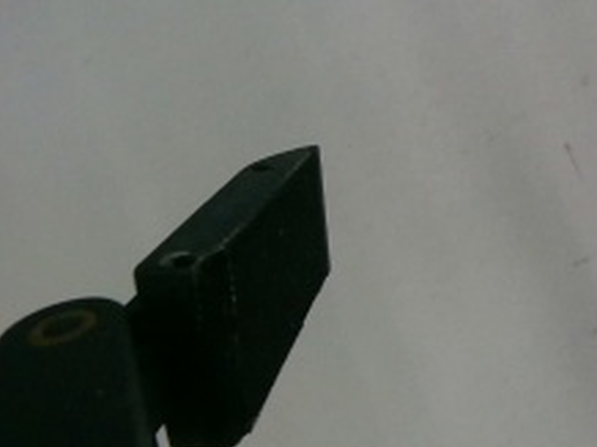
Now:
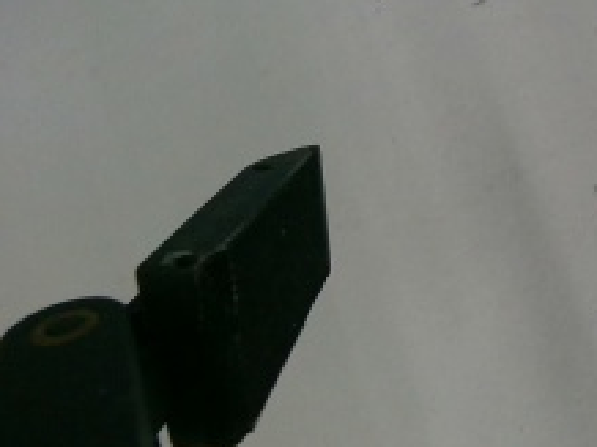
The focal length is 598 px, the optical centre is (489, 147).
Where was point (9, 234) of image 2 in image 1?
[16, 218]
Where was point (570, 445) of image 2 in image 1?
[554, 392]
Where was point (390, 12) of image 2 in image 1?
out of view
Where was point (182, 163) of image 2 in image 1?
[173, 143]
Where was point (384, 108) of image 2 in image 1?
[361, 81]
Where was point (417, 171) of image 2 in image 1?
[395, 139]
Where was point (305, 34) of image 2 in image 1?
[283, 15]
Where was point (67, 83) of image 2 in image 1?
[62, 74]
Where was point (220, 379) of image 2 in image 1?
on the gripper
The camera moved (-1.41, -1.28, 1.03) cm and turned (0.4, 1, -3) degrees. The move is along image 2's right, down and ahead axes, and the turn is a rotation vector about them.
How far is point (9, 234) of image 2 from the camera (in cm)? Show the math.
Same point in image 1: (16, 218)
Lens distortion: small
Corrected for the turn = (16, 218) rotated by (-0.4, -1, 3) degrees = (-5, 198)
Disparity in y = 198 - 234 = -36 px
Pixels from centre = 198 - 147 = 51 px
Depth = (focal length * move down - pixels from centre * move ahead) / disparity = (598 * (-1.28) - 51 * 1.03) / (-36) = (-765.44 - 52.53) / (-36) = -817.97 / (-36) = 22.7 cm
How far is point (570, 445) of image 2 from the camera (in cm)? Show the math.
Same point in image 1: (554, 392)
Lens distortion: small
Corrected for the turn = (554, 392) rotated by (-0.4, -1, 3) degrees = (531, 399)
Disparity in y = 399 - 445 = -46 px
Pixels from centre = 399 - 147 = 252 px
Depth = (focal length * move down - pixels from centre * move ahead) / disparity = (598 * (-1.28) - 252 * 1.03) / (-46) = (-765.44 - 259.56) / (-46) = -1025 / (-46) = 22.3 cm
